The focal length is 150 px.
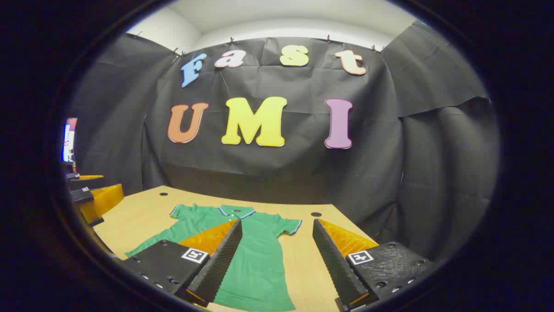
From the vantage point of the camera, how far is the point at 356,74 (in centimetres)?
74.8

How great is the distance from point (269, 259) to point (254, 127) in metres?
0.684

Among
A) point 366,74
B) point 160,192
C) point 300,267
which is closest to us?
point 300,267

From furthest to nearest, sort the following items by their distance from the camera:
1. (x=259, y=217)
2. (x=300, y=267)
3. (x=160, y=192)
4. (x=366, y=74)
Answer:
(x=366, y=74) > (x=160, y=192) > (x=259, y=217) > (x=300, y=267)

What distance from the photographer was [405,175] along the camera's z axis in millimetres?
617

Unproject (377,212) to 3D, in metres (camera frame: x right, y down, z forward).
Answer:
(0.607, 0.389, 0.675)

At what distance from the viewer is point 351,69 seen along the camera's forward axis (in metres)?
0.752

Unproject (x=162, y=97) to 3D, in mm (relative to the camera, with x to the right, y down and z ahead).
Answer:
(-868, -499, 769)

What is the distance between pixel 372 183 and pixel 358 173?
0.117 m

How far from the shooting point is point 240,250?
13.26 inches

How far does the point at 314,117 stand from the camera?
29.44 inches

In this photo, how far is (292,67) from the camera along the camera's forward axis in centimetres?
81.4

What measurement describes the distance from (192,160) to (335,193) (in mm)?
857

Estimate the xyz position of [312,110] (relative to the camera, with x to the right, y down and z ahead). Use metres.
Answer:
(0.193, -0.281, 0.760)

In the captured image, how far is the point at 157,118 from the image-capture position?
748mm

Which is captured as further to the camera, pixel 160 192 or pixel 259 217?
pixel 160 192

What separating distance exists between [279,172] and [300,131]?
27.1 centimetres

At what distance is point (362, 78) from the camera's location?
73.1cm

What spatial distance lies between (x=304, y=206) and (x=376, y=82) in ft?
3.373

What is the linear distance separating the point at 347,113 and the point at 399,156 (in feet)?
1.482

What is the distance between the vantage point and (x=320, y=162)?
0.743 m

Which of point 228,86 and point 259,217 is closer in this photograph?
point 259,217

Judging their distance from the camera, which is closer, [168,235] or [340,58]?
[168,235]
